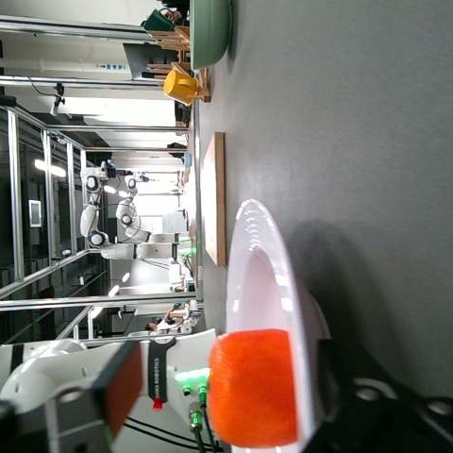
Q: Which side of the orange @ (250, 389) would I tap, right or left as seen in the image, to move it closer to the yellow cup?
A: right
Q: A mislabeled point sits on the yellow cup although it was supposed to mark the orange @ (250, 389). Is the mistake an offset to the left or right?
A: left
